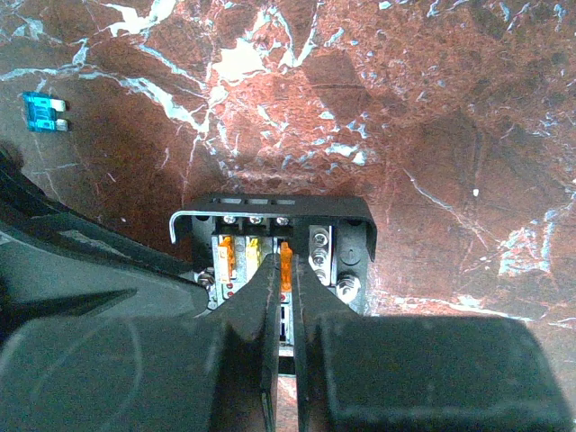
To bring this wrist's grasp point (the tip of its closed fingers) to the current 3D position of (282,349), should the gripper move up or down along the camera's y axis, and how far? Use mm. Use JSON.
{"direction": "down", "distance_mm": 47}

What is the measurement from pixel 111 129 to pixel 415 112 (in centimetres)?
14.5

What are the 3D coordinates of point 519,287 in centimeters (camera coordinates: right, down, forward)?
(11.7, 3.5, 17.8)

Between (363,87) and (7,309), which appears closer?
(7,309)

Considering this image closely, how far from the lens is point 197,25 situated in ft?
0.503

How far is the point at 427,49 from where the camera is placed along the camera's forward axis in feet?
0.483

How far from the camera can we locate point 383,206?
0.171 m

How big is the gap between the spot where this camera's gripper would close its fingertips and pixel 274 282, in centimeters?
2.9

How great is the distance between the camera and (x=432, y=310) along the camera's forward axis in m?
0.187

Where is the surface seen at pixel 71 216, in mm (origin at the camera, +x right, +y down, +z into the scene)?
(-95, -1, 152)

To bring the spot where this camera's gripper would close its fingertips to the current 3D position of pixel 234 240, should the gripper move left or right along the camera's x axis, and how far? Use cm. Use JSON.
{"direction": "left", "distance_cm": 1.9}

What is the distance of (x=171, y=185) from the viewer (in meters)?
0.179

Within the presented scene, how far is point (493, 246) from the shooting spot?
0.565ft

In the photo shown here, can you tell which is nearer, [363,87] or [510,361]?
[510,361]

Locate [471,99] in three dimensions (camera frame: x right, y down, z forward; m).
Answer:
(0.078, -0.052, 0.152)

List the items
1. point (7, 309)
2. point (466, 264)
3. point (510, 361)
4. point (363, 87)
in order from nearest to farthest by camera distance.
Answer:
point (510, 361)
point (7, 309)
point (363, 87)
point (466, 264)

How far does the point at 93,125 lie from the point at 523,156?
0.668ft

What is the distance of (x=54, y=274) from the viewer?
125mm

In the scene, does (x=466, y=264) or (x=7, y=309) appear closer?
(x=7, y=309)

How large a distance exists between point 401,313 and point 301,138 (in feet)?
0.351

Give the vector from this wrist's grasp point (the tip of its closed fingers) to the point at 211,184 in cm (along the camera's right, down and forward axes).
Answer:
(-3.4, -3.5, 2.8)

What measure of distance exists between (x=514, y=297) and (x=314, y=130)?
0.436 ft

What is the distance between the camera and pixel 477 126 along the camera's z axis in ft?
0.509

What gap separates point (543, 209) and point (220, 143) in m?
0.155

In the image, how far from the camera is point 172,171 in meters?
0.177

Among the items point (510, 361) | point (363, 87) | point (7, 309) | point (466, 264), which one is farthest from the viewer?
point (466, 264)

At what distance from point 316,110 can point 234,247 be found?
7.2cm
